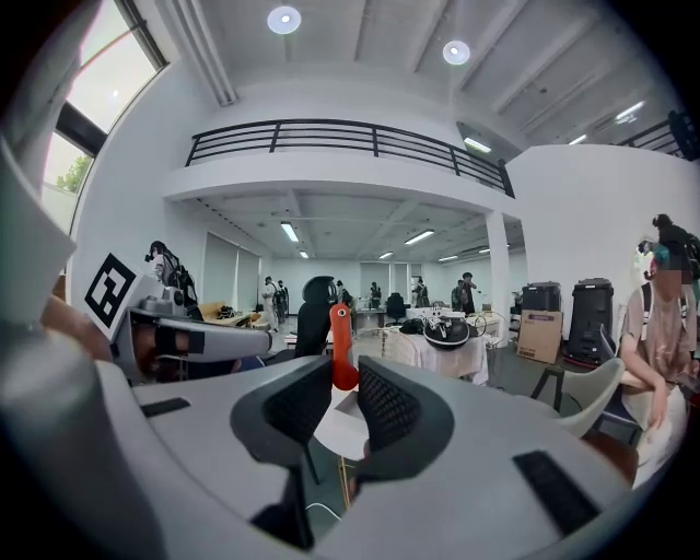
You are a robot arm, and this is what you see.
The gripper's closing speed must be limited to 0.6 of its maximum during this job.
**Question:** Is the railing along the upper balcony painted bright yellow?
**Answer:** No, the railing is black.

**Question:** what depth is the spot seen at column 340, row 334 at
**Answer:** ~0.4 feet

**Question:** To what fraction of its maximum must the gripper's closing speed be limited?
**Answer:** 0.6 of its maximum.

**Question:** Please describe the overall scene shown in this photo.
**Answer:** A wide-angle view shows a gripper with dark, textured jaws inside a large white room with a balcony and ceiling lights. Several people are standing in the background, and a seated person is visible on the right. Tables, chairs, a cardboard box and black cases are also present.

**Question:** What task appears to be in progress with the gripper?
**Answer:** Handling an orange object with the gripper.

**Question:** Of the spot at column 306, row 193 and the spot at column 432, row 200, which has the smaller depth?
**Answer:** The spot at column 432, row 200

